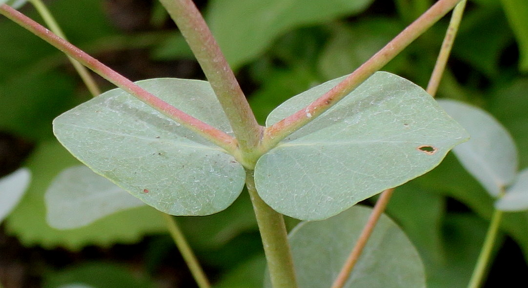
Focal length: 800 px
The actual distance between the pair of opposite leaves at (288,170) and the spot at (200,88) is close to 2.7cm.
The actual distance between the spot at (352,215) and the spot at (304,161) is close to 5.3cm.
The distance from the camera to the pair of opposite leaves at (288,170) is 14.0cm.
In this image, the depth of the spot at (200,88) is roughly 15.5cm.
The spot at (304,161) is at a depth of 14.1cm.
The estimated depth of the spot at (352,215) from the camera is 19.0cm.
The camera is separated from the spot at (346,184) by 13.4cm.
